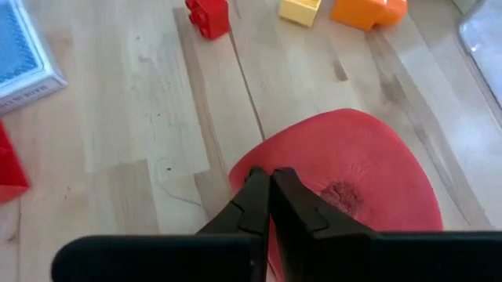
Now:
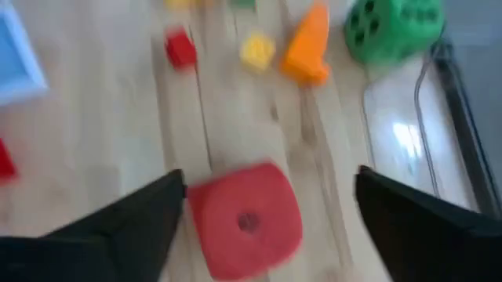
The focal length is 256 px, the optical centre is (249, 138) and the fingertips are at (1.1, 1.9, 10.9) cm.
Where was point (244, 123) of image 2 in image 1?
[301, 87]
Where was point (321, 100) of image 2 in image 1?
[399, 44]
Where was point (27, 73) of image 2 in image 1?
[36, 64]
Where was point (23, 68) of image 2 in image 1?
[31, 59]
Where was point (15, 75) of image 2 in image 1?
[19, 69]
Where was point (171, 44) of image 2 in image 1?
[195, 8]
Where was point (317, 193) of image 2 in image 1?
[428, 166]
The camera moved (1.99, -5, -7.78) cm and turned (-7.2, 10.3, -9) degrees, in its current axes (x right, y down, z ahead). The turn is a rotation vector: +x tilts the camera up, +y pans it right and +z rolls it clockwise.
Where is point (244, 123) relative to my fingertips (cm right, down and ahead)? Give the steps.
Match in image 1: (301, 87)
Lens distortion: small
Corrected for the turn = (301, 87) rotated by (7.2, -10.3, 9) degrees = (265, 60)
Disparity in y = 60 − 123 = -63 px
Pixels from centre = 60 − 138 = -78 px
Depth = (focal length × move down − pixels from centre × move ahead) ÷ disparity = (256 × (-5) − (-78) × (-7.78)) ÷ (-63) = (-1280 − 606.84) ÷ (-63) = -1886.84 ÷ (-63) = 29.9 cm
Right of the camera = (x − centre x) × depth ÷ focal length = (244 − 249) × 29.9 ÷ 256 = -0.6 cm
Down from the camera = (y − centre y) × depth ÷ focal length = (123 − 138) × 29.9 ÷ 256 = -1.8 cm
Offset = (right, down, depth) − fingertips = (-0.6, -1.8, 29.9) − (1.1, 1.9, 10.9) = (-1.7, -3.7, 19.0) cm
Between the fingers? no
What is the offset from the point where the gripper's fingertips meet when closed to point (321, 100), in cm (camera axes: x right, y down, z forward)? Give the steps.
Match in image 1: (399, 44)
Lens distortion: small
Corrected for the turn = (399, 44) rotated by (7.2, -10.3, 9) degrees = (362, 37)
Disparity in y = 37 − 100 = -63 px
Pixels from centre = 37 − 138 = -101 px
Depth = (focal length × move down − pixels from centre × move ahead) ÷ disparity = (256 × (-5) − (-101) × (-7.78)) ÷ (-63) = (-1280 − 785.78) ÷ (-63) = -2065.78 ÷ (-63) = 32.8 cm
Right of the camera = (x − centre x) × depth ÷ focal length = (321 − 249) × 32.8 ÷ 256 = 9.2 cm
Down from the camera = (y − centre y) × depth ÷ focal length = (100 − 138) × 32.8 ÷ 256 = -4.9 cm
Offset = (right, down, depth) − fingertips = (9.2, -4.9, 32.8) − (1.1, 1.9, 10.9) = (8.1, -6.8, 21.9) cm
Between the fingers? no
